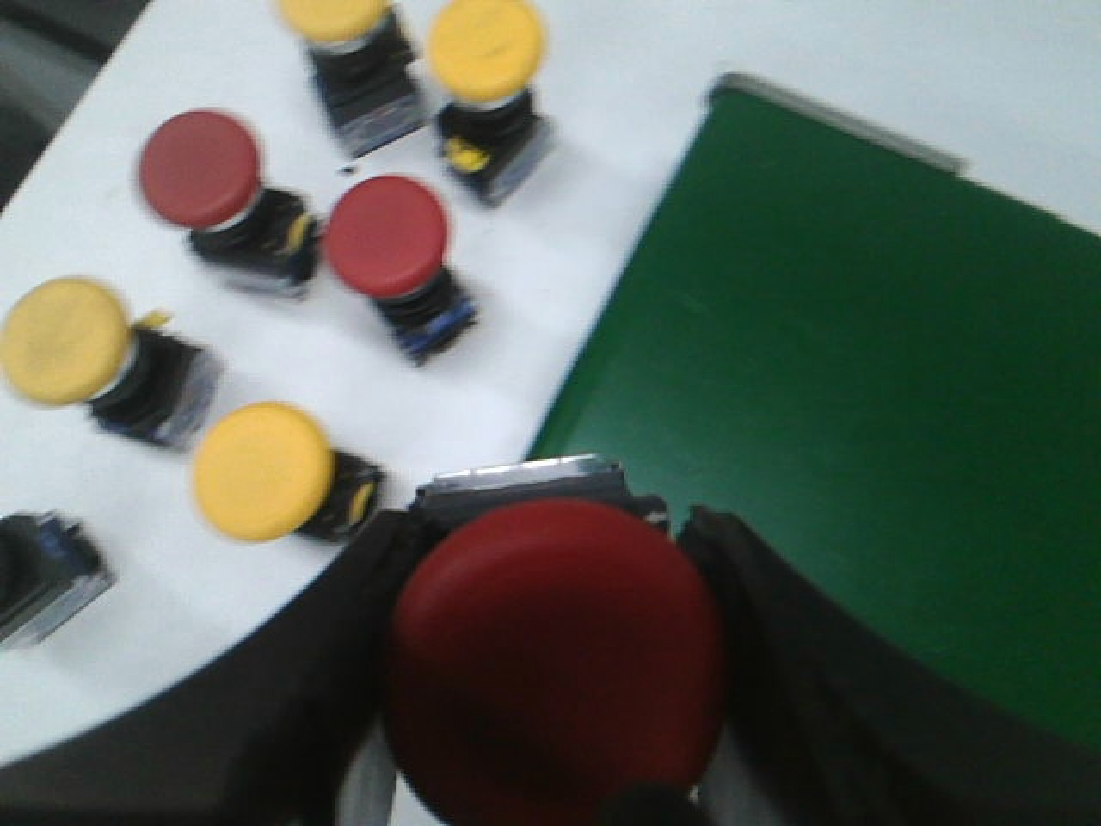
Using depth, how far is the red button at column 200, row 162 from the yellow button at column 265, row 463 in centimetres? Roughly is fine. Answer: Approx. 10 centimetres.
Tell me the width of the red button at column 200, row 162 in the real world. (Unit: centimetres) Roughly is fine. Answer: Approx. 4 centimetres.
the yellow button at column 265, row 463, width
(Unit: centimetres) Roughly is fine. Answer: Approx. 4 centimetres.
